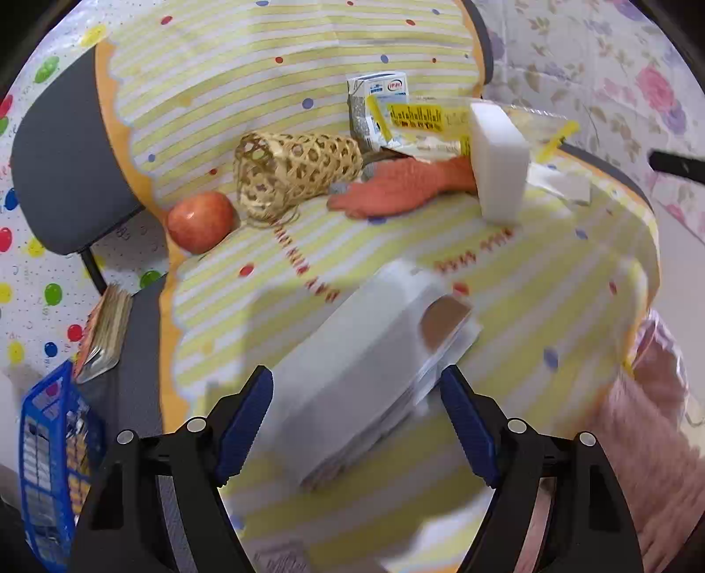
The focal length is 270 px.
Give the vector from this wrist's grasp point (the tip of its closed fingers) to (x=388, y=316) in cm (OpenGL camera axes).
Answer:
(1.7, 2.7, -0.4)

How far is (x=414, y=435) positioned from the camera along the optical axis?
111 mm

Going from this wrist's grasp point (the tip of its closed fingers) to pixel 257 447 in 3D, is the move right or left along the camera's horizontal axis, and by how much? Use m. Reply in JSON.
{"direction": "left", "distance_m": 0.050}

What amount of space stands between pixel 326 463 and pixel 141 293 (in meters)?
0.292

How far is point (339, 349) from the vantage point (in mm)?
131

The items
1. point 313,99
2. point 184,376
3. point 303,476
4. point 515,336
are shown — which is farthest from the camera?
point 313,99

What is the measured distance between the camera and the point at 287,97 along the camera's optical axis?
0.239m

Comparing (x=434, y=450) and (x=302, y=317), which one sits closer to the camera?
(x=434, y=450)

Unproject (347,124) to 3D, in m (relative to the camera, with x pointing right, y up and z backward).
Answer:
(-0.010, 0.230, -0.303)

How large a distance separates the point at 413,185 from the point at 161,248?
446 mm

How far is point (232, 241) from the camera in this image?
0.837 ft

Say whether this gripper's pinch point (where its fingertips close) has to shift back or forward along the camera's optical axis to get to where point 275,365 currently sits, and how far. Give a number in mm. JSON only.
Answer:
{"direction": "forward", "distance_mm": 19}

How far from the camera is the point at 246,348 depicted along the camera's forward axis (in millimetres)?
163

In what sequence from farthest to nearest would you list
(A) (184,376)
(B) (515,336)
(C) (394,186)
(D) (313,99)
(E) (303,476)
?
(D) (313,99), (C) (394,186), (A) (184,376), (B) (515,336), (E) (303,476)

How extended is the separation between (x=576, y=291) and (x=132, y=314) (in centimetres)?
40.4

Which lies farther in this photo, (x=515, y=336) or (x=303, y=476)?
(x=515, y=336)

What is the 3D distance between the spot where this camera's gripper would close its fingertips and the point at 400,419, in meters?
0.033

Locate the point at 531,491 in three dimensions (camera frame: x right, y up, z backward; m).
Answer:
(0.044, -0.047, -0.044)

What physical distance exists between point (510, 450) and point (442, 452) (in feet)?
0.161

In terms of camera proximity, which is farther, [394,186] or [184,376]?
[394,186]

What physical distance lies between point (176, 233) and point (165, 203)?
61 millimetres

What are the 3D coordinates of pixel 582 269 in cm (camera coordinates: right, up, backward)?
(16.9, 2.2, -14.8)

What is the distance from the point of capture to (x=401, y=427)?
0.377ft

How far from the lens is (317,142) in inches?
9.35

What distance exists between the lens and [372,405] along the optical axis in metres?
0.110

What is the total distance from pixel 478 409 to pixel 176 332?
21.8cm

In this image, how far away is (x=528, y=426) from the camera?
6.7cm
